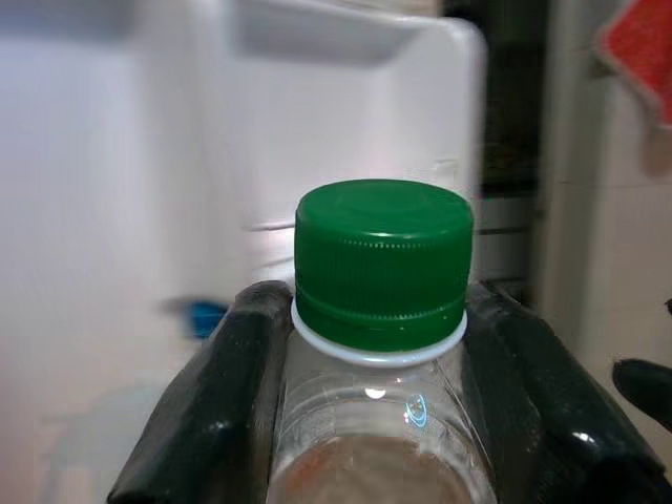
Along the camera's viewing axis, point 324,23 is 22.5 centimeters out.
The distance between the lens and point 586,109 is 82.6 centimeters.
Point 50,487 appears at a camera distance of 19.0 centimeters.
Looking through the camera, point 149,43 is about 16.9 centimeters away.
